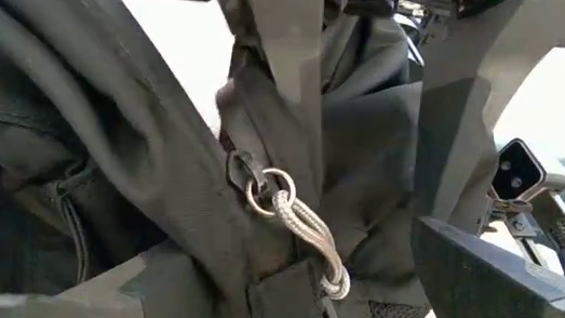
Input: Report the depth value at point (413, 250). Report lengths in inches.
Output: I'd estimate 4.1 in.
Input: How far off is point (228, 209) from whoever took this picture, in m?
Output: 0.091 m, roughly.
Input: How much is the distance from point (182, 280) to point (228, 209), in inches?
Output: I get 0.9 in.
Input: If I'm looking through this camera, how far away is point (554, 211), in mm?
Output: Roughly 257 mm from the viewpoint.
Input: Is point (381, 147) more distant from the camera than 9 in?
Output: No.
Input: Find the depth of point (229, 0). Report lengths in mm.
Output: The camera is 107 mm from point (229, 0).
